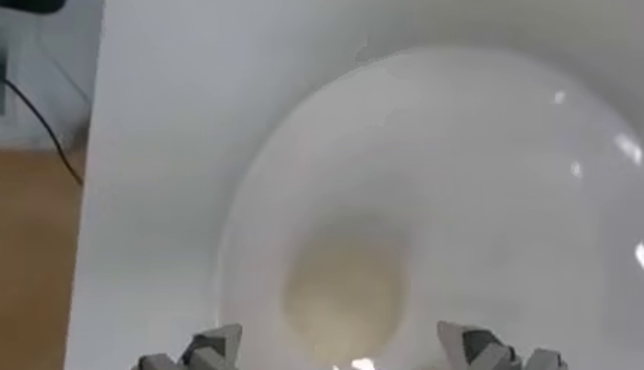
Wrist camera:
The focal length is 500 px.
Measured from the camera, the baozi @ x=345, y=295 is 32.3 cm away.
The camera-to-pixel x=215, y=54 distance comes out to 32.7 cm.
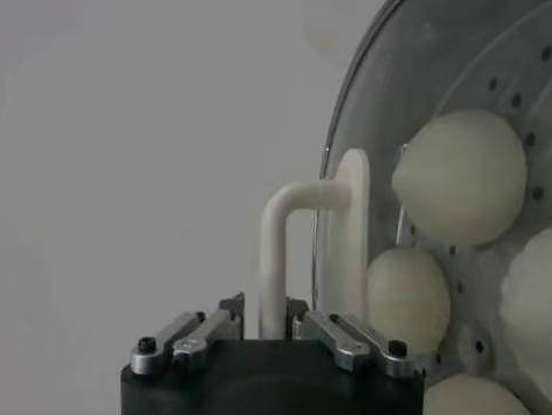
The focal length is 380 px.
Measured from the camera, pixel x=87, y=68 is 50.9 cm away.
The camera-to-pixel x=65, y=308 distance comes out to 47.6 cm.
